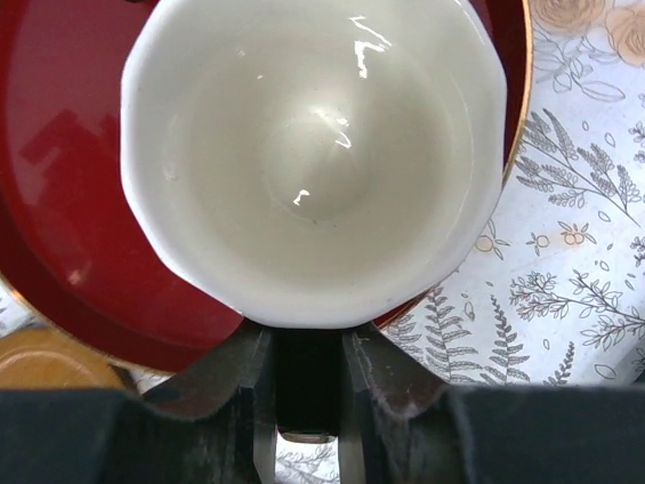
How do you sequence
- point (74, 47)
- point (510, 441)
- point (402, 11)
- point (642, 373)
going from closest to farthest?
point (510, 441) → point (402, 11) → point (642, 373) → point (74, 47)

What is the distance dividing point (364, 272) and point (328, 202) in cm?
1.8

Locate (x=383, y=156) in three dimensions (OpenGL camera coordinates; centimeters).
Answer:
(1.3, 1.9, -11.0)

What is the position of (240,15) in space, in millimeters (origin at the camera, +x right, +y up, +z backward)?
(-18, 49, -105)

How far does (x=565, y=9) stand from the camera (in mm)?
242

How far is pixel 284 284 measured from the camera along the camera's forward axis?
107 mm

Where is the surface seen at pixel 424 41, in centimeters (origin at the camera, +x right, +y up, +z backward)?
(2.1, 4.1, -10.2)

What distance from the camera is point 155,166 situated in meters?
0.106

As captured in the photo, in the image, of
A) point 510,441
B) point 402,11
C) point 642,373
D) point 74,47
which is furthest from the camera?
point 74,47

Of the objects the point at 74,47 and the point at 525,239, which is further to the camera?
the point at 74,47

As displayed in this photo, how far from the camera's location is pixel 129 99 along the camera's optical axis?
0.336 feet

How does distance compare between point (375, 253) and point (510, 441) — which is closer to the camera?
point (510, 441)

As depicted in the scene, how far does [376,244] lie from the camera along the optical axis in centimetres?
10.8

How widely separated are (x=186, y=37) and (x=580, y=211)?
207 millimetres

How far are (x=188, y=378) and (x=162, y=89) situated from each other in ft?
0.201

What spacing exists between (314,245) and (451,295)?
6.08 inches

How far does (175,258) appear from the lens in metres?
0.104

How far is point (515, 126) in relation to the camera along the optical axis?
218 mm

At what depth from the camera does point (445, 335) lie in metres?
0.248

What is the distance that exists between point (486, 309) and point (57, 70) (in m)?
0.264

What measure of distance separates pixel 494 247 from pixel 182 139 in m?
0.181

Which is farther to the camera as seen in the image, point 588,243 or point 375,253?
point 588,243

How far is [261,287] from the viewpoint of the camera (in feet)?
0.348
